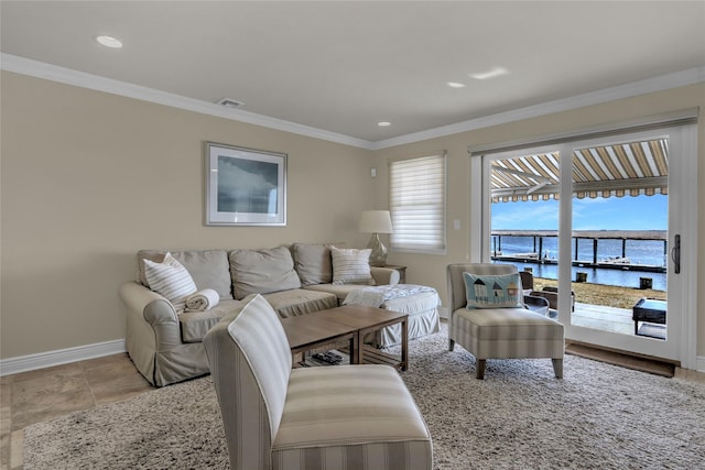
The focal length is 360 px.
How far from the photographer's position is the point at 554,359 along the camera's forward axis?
269 cm

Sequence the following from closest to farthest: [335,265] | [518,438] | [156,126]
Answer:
[518,438], [156,126], [335,265]

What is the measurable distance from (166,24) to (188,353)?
2.21 meters

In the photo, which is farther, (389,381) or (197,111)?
(197,111)

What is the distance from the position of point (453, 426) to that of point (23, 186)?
11.5 ft

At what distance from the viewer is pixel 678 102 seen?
2955 millimetres

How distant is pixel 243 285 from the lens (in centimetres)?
357

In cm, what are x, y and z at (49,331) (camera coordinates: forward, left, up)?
(291, 246, -79)

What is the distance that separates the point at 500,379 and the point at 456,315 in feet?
1.94

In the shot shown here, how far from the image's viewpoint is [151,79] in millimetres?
3088

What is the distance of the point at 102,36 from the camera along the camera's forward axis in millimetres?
2410

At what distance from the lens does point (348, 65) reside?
2.82 metres

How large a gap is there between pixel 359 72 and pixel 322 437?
8.77 feet

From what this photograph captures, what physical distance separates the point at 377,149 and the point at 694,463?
4531 mm

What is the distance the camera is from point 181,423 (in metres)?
2.04

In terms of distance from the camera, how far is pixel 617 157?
11.0ft

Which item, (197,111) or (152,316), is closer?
(152,316)

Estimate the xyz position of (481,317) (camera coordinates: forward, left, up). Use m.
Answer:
(2.79, -1.01, -0.64)

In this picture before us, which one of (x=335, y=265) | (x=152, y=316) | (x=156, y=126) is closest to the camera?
(x=152, y=316)

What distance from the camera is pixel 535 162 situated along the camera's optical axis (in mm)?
3863

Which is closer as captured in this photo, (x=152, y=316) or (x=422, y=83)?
(x=152, y=316)

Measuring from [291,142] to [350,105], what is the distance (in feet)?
3.43

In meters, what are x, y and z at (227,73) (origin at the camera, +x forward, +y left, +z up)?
(2.97, 1.03, 1.34)
